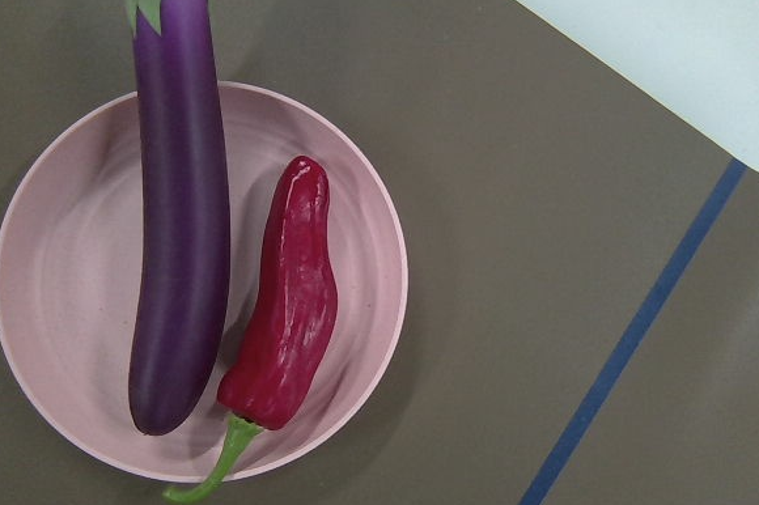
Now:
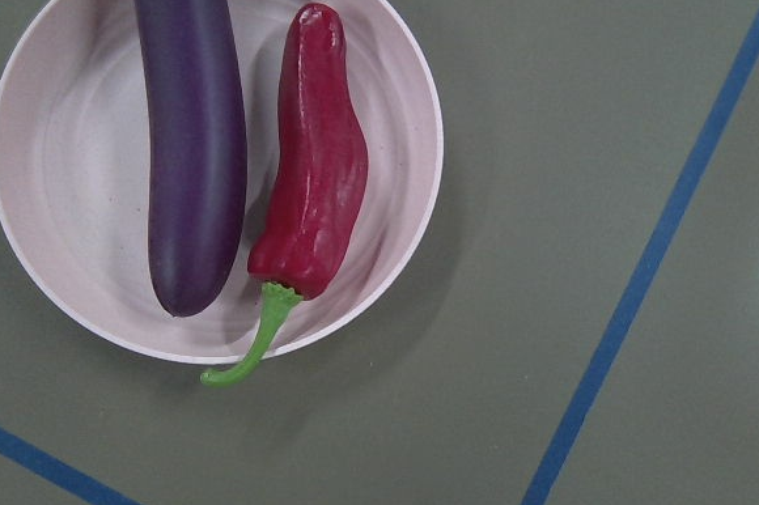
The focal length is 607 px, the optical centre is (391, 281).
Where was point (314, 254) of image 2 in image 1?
[278, 396]
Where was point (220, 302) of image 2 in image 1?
[189, 419]
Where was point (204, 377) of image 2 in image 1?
[166, 495]
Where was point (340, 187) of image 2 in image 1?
[307, 335]
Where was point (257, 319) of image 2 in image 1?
[221, 437]
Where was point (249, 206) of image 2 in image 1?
[226, 329]
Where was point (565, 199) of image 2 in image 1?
[515, 349]
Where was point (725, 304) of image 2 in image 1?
[648, 461]
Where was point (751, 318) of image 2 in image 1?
[670, 476]
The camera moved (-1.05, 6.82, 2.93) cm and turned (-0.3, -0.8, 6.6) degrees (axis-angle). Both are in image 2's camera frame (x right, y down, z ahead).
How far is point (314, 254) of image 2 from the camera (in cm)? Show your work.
In image 1: (278, 396)
Lens distortion: small
Without the rotation = (278, 396) rotated by (0.3, 0.8, -6.6) degrees = (301, 404)
Shift in y = 404 − 254 = 150 px
Pixels from centre = 404 − 281 = 123 px
Depth = (focal length × move down − pixels from centre × move ahead) ÷ shift = (607 × 6.82 − 123 × 2.93) ÷ 150 = (4139.74 − 360.39) ÷ 150 = 3779.35 ÷ 150 = 25.2 cm
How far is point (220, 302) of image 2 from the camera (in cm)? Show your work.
In image 1: (189, 419)
Lens distortion: small
Without the rotation = (189, 419) rotated by (0.3, 0.8, -6.6) degrees = (215, 437)
Shift in y = 437 − 302 = 135 px
Pixels from centre = 437 − 281 = 156 px
Depth = (focal length × move down − pixels from centre × move ahead) ÷ shift = (607 × 6.82 − 156 × 2.93) ÷ 135 = (4139.74 − 457.08) ÷ 135 = 3682.66 ÷ 135 = 27.3 cm
